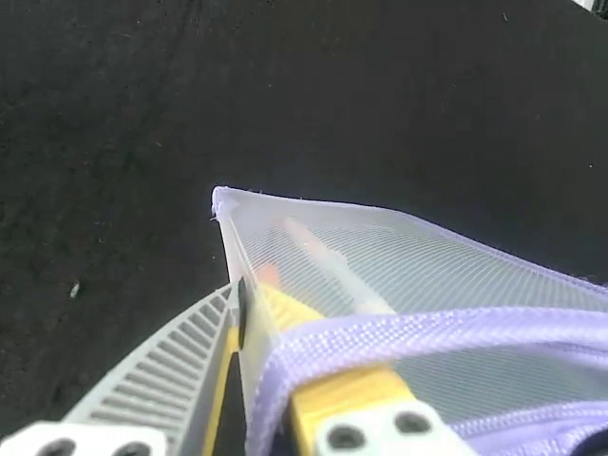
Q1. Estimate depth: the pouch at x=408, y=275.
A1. about 22 cm

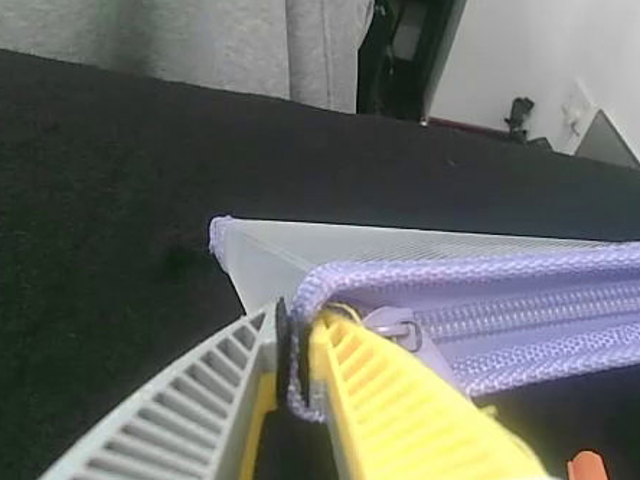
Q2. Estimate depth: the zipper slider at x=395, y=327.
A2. about 15 cm

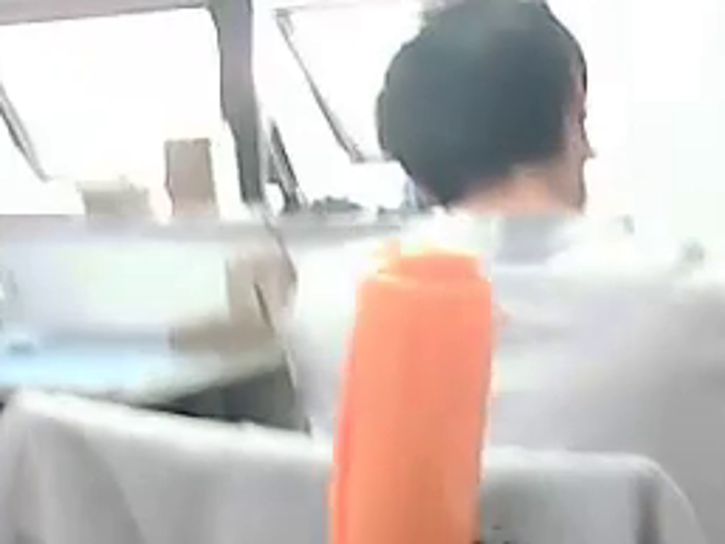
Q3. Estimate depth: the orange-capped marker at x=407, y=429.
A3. about 12 cm

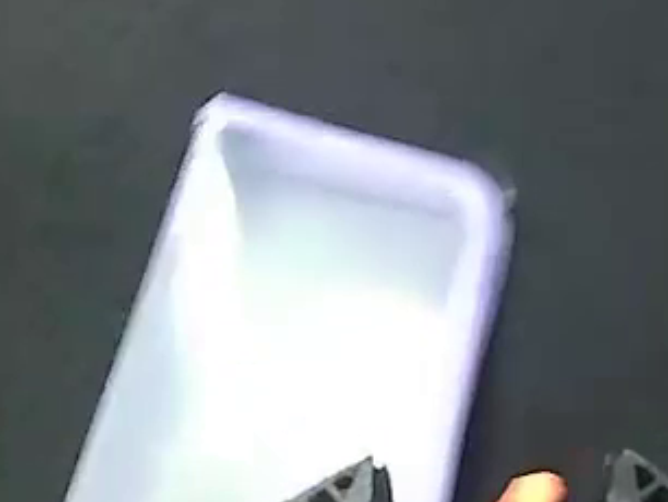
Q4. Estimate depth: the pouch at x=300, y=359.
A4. about 38 cm

